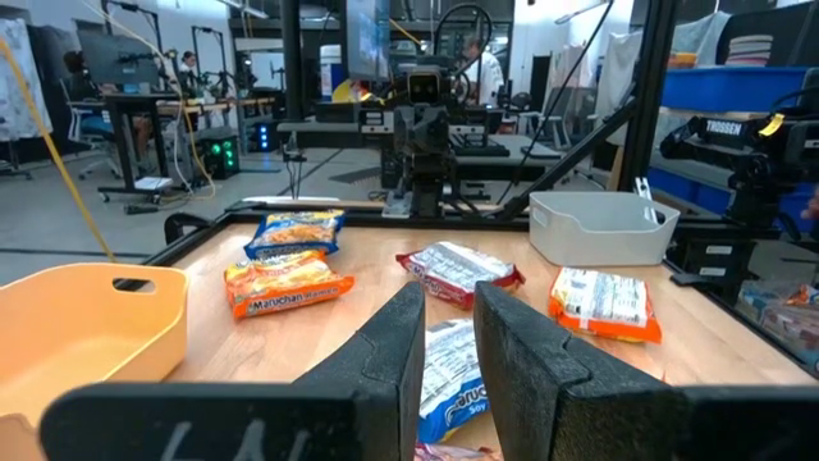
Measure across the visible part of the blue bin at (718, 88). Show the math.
True size ≈ 20.4 cm
Edges: (734, 68), (734, 110)
Size in pixels = 110 - 68 = 42 px
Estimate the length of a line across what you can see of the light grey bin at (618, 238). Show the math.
True size ≈ 20.5 cm
Edges: (530, 229), (673, 229)
Size in pixels = 673 - 530 = 143 px
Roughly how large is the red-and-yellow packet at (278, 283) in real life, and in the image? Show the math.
True size ≈ 12.0 cm
Edges: (227, 293), (334, 273)
Size in pixels = √((334 - 227)² + (293 - 273)²) = 109 px
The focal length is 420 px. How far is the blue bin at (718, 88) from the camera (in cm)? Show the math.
Depth = focal length · true size / size in pixels = 420 · 20.4 / 42 = 204.0 cm
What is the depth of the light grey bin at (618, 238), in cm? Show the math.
Depth = focal length · true size / size in pixels = 420 · 20.5 / 143 = 60.2 cm
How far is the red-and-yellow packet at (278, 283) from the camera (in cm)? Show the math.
Depth = focal length · true size / size in pixels = 420 · 12.0 / 109 = 46.2 cm
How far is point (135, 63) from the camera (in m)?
3.415
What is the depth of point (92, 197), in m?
4.012
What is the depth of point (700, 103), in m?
2.187
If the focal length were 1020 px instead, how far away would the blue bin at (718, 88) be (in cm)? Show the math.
Depth = focal length · true size / size in pixels = 1020 · 20.4 / 42 = 495.4 cm
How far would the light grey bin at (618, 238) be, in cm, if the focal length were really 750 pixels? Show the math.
Depth = focal length · true size / size in pixels = 750 · 20.5 / 143 = 107.5 cm
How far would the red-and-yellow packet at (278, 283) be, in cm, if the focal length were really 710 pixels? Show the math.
Depth = focal length · true size / size in pixels = 710 · 12.0 / 109 = 78.2 cm
